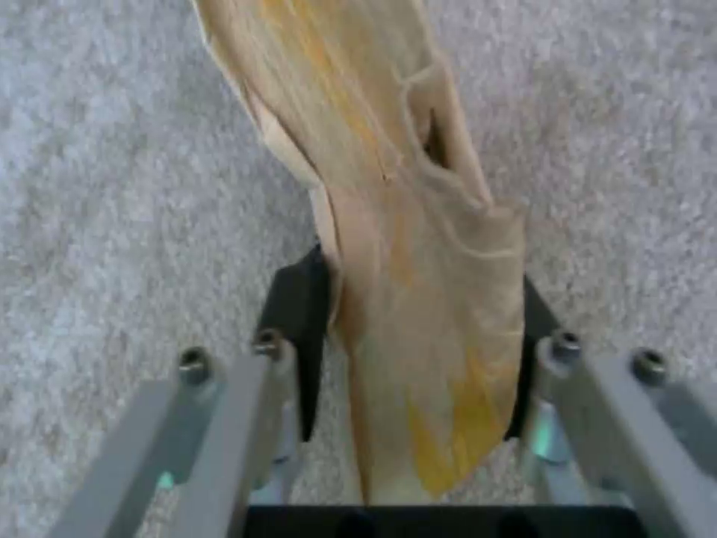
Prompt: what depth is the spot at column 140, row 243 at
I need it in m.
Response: 0.122 m.

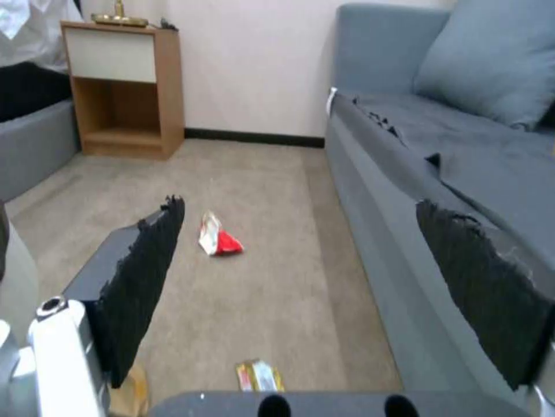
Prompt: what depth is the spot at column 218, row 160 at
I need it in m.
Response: 1.418 m.

